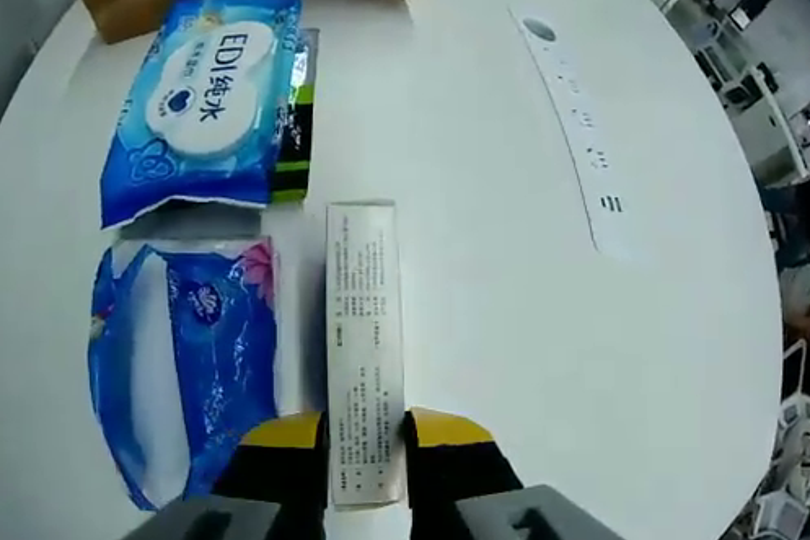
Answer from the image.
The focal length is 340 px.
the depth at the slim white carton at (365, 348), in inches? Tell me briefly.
The depth of the slim white carton at (365, 348) is 4.7 in.
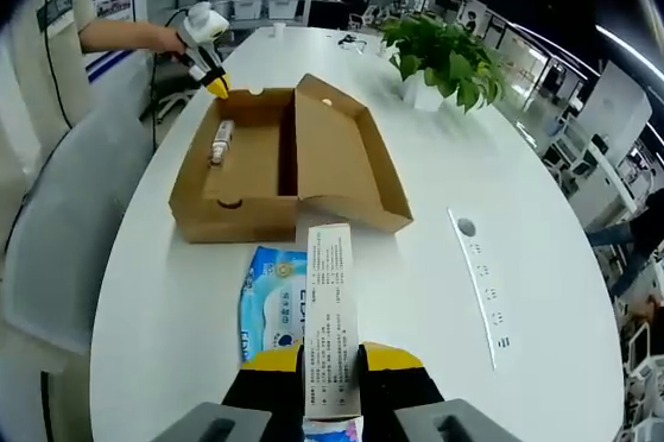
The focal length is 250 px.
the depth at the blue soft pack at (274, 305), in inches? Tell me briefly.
The depth of the blue soft pack at (274, 305) is 9.7 in.
